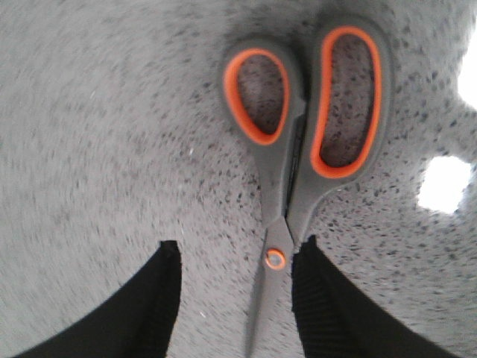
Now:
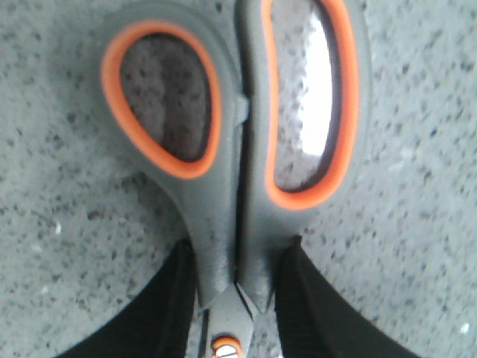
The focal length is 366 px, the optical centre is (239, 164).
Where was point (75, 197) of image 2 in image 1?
[202, 133]
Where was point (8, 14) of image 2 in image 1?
[179, 19]
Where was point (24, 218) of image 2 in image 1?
[174, 141]
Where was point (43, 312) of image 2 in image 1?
[178, 200]
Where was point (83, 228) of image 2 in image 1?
[204, 153]
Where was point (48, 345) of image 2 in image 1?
[178, 221]
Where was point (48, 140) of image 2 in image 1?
[192, 97]
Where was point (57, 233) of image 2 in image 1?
[190, 153]
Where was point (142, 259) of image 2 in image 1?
[236, 178]
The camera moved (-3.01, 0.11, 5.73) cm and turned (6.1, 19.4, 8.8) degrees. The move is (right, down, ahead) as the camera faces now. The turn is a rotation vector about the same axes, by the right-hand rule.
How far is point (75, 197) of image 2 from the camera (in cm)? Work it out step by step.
In image 1: (202, 133)
Lens distortion: small
Corrected for the turn = (202, 133) rotated by (-6.1, -19.4, -8.8) degrees = (66, 188)
Disparity in x = 66 - 75 = -9 px, too small to triangulate
Estimated depth ≈ 11.9 cm
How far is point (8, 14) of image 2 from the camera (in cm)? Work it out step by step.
In image 1: (179, 19)
Lens distortion: small
Corrected for the turn = (179, 19) rotated by (-6.1, -19.4, -8.8) degrees = (22, 69)
Disparity in y = 69 - 14 = 55 px
Pixels from centre = 69 - 164 = -95 px
Depth = (focal length × move down - pixels from centre × move ahead) / disparity = (366 × 0.11 - (-95) × 5.73) / 55 = (40.26 - (-544.35)) / 55 = 584.61 / 55 = 10.6 cm
